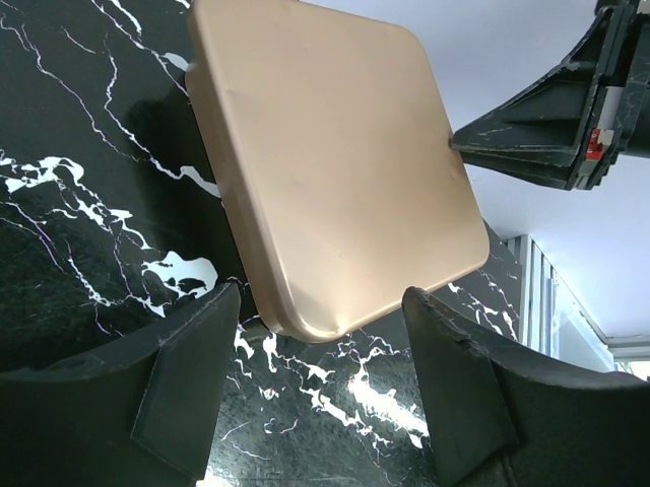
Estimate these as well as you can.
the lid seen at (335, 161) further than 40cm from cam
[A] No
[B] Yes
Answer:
[A] No
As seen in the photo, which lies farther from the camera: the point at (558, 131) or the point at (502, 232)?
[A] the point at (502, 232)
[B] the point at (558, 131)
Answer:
[A] the point at (502, 232)
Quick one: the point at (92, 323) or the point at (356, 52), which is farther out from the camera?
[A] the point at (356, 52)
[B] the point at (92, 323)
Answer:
[A] the point at (356, 52)
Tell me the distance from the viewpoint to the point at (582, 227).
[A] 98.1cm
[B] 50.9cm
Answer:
[B] 50.9cm
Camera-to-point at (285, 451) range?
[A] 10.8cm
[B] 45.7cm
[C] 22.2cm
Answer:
[C] 22.2cm
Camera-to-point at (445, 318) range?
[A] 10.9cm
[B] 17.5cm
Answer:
[A] 10.9cm
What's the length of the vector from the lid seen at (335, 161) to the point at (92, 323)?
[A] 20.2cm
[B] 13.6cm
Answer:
[B] 13.6cm
